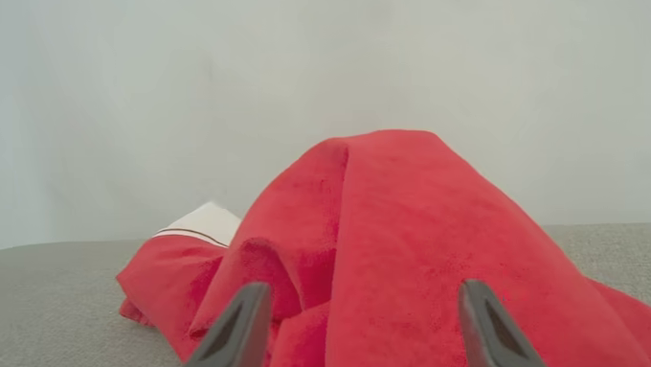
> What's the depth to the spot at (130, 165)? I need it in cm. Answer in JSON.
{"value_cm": 66.9}
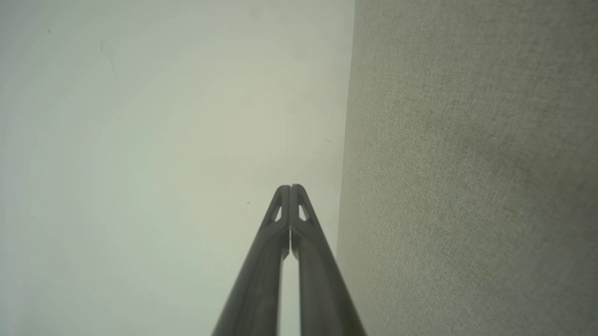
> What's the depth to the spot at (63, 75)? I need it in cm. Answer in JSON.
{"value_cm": 37.5}
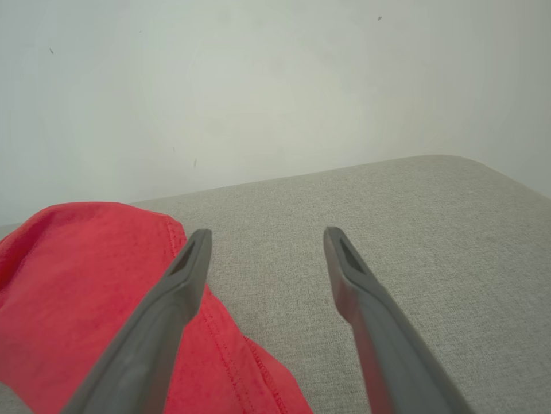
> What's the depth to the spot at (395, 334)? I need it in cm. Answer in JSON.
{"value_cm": 6.5}
